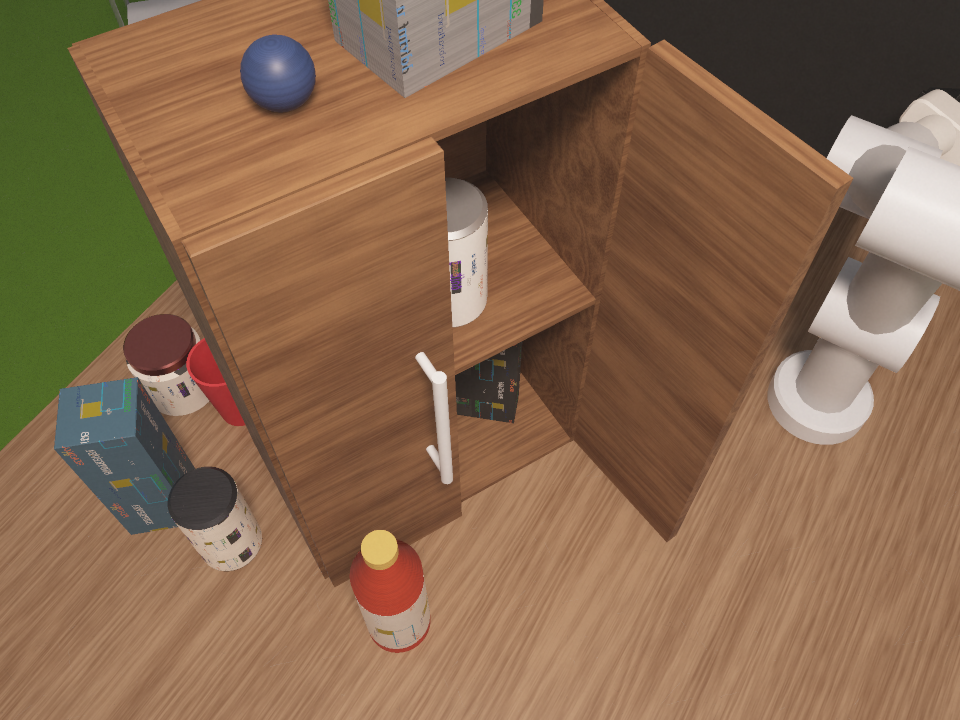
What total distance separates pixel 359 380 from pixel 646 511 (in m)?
0.425

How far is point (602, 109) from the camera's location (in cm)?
62.2

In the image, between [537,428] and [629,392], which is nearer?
[629,392]

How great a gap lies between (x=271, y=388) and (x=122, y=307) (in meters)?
1.486

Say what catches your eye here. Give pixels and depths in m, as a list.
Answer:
- box (121,450): 0.790 m
- can (215,518): 0.817 m

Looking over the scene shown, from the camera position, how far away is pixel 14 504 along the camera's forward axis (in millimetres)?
957

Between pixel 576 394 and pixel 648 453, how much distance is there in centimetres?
10.5

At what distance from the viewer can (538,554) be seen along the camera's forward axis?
3.030ft

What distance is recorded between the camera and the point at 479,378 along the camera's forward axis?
0.933 m

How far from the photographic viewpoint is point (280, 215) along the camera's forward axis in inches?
18.56

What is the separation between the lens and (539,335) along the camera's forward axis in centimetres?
93.2

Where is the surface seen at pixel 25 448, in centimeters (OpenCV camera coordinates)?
(-52.2, 10.2, 99.4)

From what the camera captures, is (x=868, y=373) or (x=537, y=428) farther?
(x=537, y=428)

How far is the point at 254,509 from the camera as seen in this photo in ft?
3.125

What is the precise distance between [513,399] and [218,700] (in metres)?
0.425

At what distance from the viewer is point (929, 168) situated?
2.169 feet

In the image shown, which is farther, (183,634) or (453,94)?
(183,634)

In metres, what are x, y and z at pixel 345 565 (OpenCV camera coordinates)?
(-0.136, 0.207, 0.873)
